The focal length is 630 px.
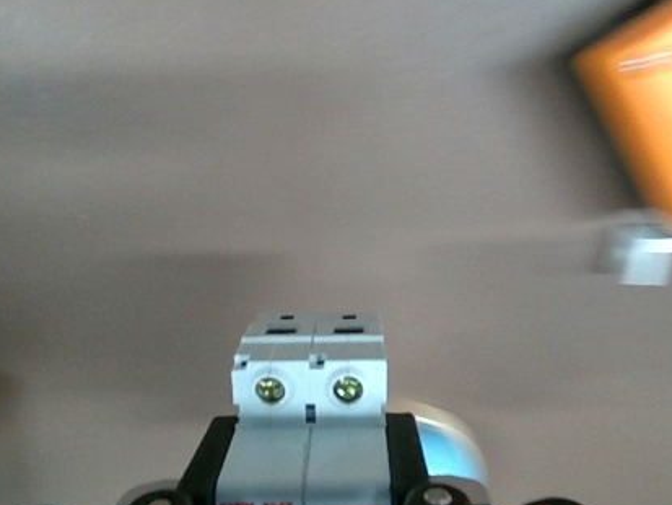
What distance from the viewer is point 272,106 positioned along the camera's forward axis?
0.830 ft

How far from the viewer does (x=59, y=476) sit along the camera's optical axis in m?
0.306

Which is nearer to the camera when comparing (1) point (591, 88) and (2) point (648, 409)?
(1) point (591, 88)

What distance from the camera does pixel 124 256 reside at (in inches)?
10.74

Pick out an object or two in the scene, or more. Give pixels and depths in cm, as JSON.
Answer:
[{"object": "circuit breaker", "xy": [311, 453], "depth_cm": 13.7}]

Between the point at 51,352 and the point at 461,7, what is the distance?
0.230 metres

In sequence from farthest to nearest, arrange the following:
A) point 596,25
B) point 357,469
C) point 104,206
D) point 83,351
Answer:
point 83,351 → point 104,206 → point 596,25 → point 357,469

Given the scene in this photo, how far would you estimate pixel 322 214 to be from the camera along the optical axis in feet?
0.874

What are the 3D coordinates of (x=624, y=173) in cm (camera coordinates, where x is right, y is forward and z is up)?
(12.1, 25.9, 3.3)

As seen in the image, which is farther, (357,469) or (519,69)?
(519,69)

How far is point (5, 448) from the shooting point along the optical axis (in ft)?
0.991

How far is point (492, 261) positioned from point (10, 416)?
23.0cm

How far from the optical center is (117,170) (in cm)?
26.2

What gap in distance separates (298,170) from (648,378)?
0.186 metres

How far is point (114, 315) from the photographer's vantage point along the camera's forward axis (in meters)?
0.281

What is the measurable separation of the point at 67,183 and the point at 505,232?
18.5 cm

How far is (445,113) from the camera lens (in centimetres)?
25.3

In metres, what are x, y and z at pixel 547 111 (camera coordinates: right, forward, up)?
(0.086, 0.252, 0.058)
